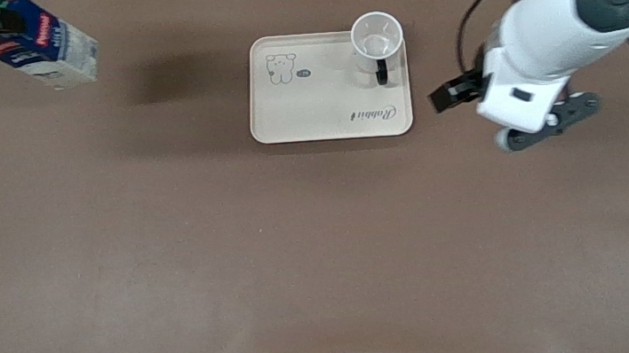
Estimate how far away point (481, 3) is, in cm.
119.7
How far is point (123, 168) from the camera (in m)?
1.089
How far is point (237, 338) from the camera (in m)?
0.982
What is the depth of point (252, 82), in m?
1.148
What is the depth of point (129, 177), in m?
1.082
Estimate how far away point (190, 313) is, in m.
1.000
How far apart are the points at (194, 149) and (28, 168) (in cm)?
30.8
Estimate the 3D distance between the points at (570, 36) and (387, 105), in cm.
66.1
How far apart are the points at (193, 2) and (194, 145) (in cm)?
30.5
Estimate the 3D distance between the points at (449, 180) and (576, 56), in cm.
60.0
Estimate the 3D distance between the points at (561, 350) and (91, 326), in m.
0.786
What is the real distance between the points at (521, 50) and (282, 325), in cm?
67.2
